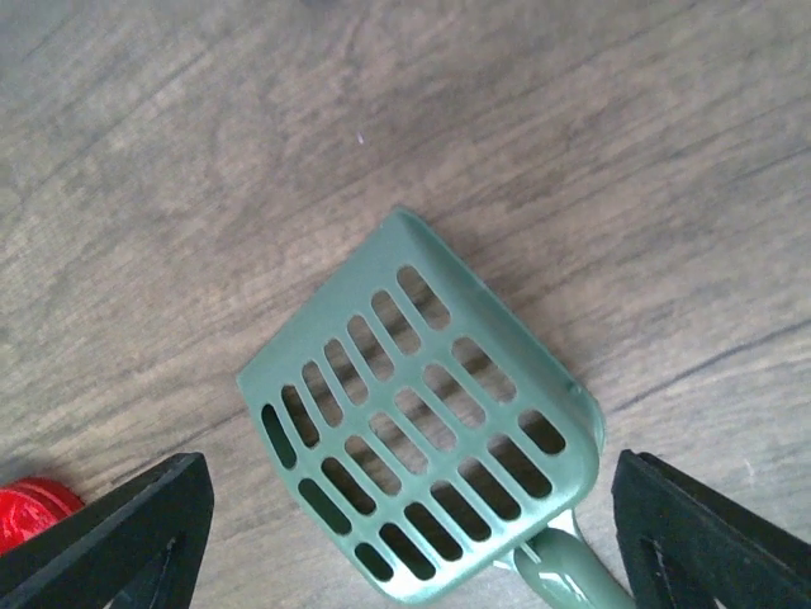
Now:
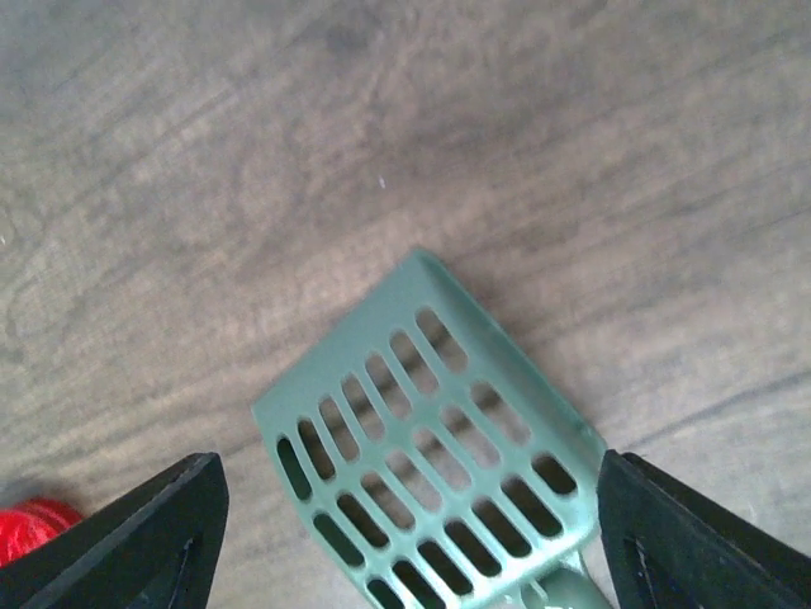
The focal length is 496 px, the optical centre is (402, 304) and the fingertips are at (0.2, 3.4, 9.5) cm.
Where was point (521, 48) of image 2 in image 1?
out of view
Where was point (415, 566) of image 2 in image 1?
[402, 531]
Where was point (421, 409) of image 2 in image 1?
[404, 369]
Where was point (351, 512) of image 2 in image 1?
[337, 478]
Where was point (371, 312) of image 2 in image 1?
[353, 274]
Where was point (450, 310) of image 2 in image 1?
[433, 268]
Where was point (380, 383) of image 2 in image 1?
[364, 348]
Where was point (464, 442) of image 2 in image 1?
[451, 404]
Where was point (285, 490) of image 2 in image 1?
[272, 459]
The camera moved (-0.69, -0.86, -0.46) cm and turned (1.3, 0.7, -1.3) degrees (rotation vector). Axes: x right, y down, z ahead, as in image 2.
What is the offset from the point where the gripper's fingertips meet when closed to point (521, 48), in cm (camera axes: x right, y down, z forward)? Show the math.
Same point in image 1: out of view, so can't triangulate
Estimated depth ≈ 14.2 cm
Right of the camera = (x - centre x) * depth / focal length = (521 - 402) * 14.2 / 496 = 3.4 cm
Down from the camera = (y - centre y) * depth / focal length = (48 - 304) * 14.2 / 496 = -7.3 cm
From the fingertips = (right, down, depth) - fingertips = (3.4, -7.3, 14.2) - (0.2, 3.4, 9.5) = (3.2, -10.7, 4.7) cm
Would the fingertips close on that exact spot? no
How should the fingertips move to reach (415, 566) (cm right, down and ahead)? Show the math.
Same point in image 1: (402, 531)
Lens distortion: small
With the camera's turn undone = (402, 531) rotated by (-1.3, -0.7, 1.3) degrees = (391, 545)
Parallax in x = 391 - 415 = -24 px
Pixels from centre = 391 - 402 = -11 px
Depth = (focal length * move right - pixels from centre * move ahead) / parallax = (496 * (-0.69) - (-11) * (-0.46)) / (-24) = (-342.24 - 5.06) / (-24) = -347.3 / (-24) = 14.5 cm
Right of the camera = (x - centre x) * depth / focal length = (415 - 402) * 14.5 / 496 = 0.4 cm
Down from the camera = (y - centre y) * depth / focal length = (566 - 304) * 14.5 / 496 = 7.7 cm
From the fingertips = (right, down, depth) - fingertips = (0.4, 7.7, 14.5) - (0.2, 3.4, 9.5) = (0.2, 4.3, 5.0) cm
Would the fingertips close on that exact spot? no
